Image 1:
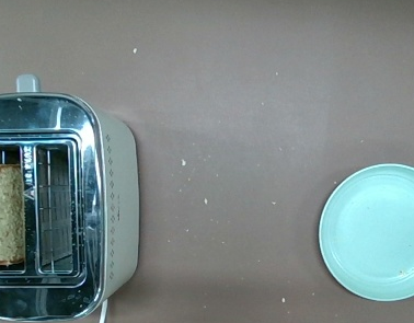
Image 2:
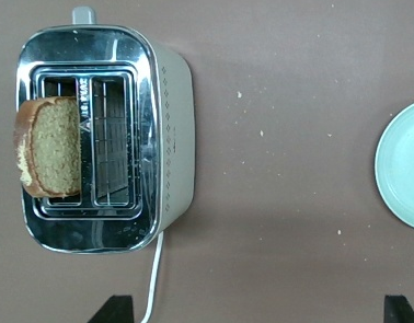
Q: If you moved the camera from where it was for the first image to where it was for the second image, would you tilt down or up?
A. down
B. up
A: A
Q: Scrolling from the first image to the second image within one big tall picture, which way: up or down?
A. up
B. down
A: B
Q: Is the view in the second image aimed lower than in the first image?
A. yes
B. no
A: A
